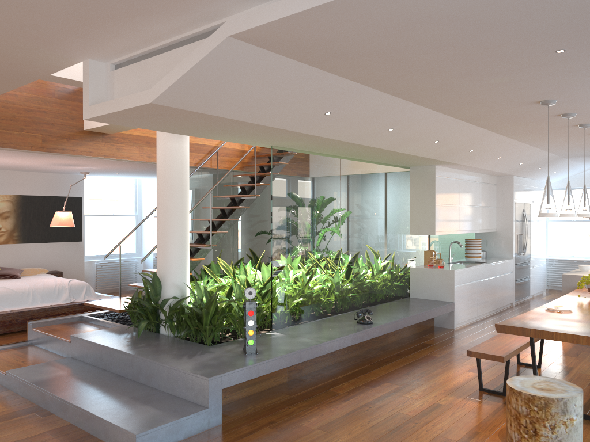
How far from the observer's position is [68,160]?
7258mm

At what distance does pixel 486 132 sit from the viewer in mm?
5876

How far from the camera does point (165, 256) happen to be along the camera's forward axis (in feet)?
16.8

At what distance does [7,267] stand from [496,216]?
28.1 feet

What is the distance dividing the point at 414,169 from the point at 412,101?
3116mm

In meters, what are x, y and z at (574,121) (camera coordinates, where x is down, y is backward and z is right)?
(-1.03, -5.26, 2.88)

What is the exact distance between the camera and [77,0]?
2.76m

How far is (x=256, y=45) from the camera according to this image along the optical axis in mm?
2952

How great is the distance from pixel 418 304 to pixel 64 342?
4.32m

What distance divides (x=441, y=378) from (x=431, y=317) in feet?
5.38

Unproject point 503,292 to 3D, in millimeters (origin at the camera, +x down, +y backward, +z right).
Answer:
(1184, -8503, 3466)

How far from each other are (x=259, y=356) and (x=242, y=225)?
13.6 feet

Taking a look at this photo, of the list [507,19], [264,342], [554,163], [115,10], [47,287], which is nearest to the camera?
[507,19]

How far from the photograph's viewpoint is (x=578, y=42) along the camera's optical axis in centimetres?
290

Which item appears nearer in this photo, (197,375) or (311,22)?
(311,22)

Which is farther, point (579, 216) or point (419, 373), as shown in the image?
point (579, 216)

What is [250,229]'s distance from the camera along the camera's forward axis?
8.38m

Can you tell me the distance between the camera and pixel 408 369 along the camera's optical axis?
16.8 feet

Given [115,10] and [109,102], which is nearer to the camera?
[115,10]

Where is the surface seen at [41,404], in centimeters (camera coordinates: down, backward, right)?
(148, -411, -204)

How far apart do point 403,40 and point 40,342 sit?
4844mm

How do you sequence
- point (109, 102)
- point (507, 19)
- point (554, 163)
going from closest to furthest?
point (507, 19) < point (109, 102) < point (554, 163)

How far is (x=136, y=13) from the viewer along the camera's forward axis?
2939 mm
